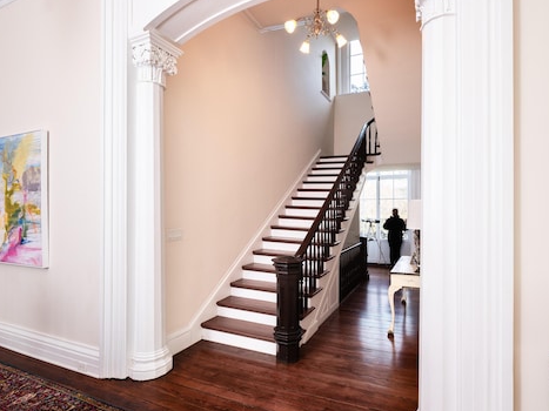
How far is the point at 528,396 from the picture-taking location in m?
1.44

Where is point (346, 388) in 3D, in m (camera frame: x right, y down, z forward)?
(0.60, 1.51, 2.47)

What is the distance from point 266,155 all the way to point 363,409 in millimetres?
4041

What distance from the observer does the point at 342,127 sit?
29.3ft

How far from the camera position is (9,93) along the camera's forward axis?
3.77m

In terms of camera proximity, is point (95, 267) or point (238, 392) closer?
point (238, 392)

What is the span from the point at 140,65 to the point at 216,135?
133 centimetres

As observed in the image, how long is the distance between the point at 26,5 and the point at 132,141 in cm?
222

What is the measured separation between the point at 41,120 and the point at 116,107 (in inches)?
45.1

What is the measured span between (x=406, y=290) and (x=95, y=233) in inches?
177

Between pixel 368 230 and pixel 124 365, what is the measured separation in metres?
7.30

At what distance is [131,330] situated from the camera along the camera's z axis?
283 cm

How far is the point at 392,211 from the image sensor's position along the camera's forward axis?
8.31m

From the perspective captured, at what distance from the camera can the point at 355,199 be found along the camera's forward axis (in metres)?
5.69

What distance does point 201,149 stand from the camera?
3.83m

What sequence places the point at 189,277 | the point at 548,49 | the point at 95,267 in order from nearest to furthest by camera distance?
1. the point at 548,49
2. the point at 95,267
3. the point at 189,277

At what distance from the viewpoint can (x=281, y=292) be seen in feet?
10.3

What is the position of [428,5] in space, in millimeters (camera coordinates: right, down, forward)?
(870, -1121, 1708)

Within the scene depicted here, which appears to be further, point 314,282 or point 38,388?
point 314,282

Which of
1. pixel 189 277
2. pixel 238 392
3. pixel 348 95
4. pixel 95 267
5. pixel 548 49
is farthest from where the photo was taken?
pixel 348 95

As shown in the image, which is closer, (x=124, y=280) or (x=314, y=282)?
(x=124, y=280)

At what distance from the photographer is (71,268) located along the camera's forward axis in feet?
10.4

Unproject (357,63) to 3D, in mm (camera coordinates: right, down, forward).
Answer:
(2626, -4360, 9566)
